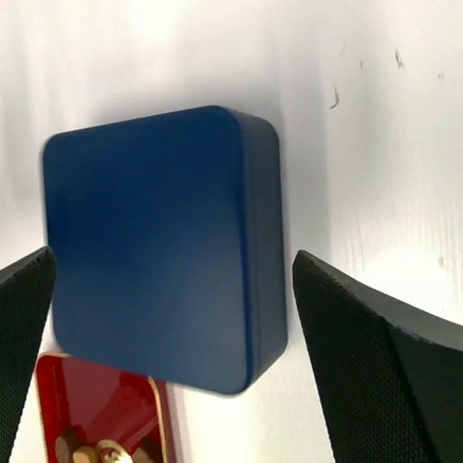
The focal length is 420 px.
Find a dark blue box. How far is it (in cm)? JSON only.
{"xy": [163, 204], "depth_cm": 27.2}
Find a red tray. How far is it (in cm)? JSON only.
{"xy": [107, 403], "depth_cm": 40.7}
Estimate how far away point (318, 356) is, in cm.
12.1
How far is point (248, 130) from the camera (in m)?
0.251
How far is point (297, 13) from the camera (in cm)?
28.6
